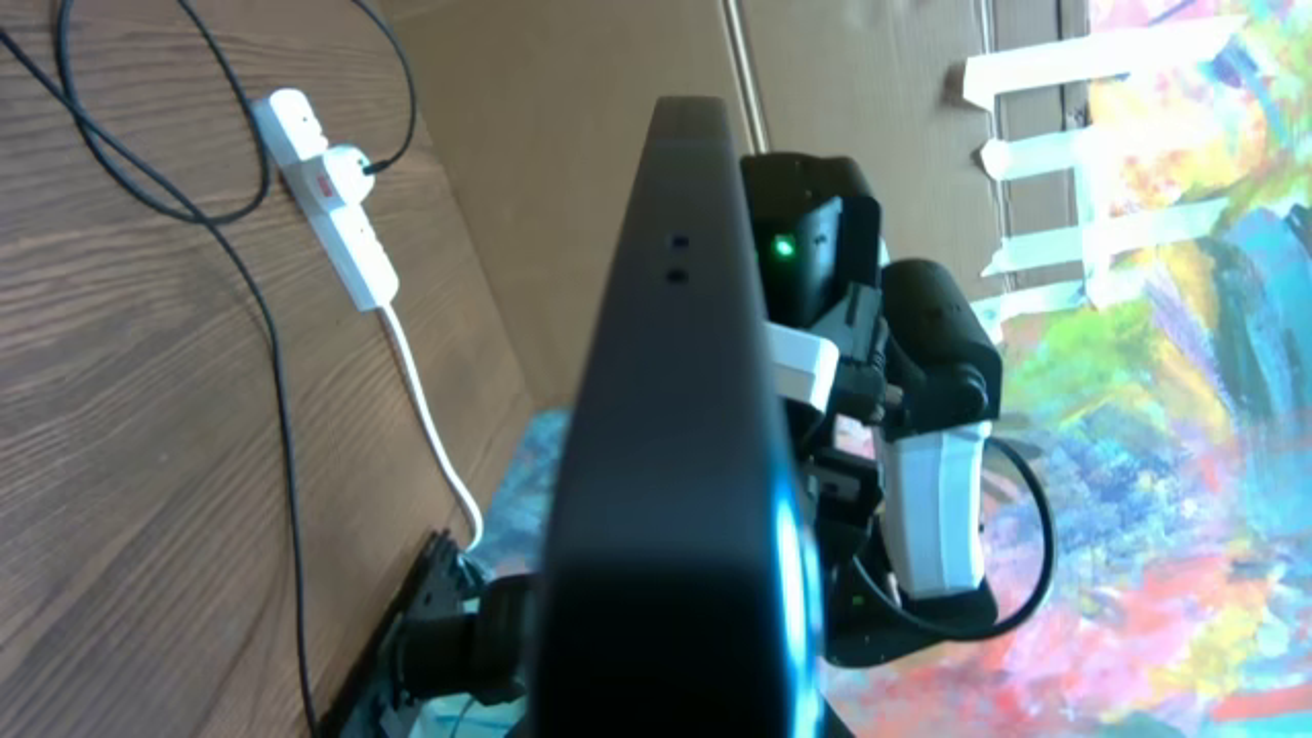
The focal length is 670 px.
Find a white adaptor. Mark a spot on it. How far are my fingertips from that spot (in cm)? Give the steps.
Where the fingertips would meet: at (651, 606), depth ≈ 9.5 cm
White adaptor: at (331, 183), depth ≈ 58.0 cm
Forward = object depth - fingertip depth = 58.0 - 9.5 = 48.5 cm
Right of the fingertips ≈ -28.5 cm
Down from the fingertips ≈ -19.7 cm
Total distance = √(forward² + right² + down²) = √(48.5² + (-28.5)² + (-19.7)²) = 59.6 cm
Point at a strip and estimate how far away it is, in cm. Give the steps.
Location: (1159, 48)
Edge pixels: (965, 86), (1232, 33)
Size in the image = √((1232 - 965)² + (86 - 33)²) = 272 px
Physical size ≈ 32.7 cm
Distance from the camera = focal length · physical size / size in the image = 670 · 32.7 / 272 = 80.5 cm
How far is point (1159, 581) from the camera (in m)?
1.182
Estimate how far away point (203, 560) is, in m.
0.424
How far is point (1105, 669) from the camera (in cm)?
127.7
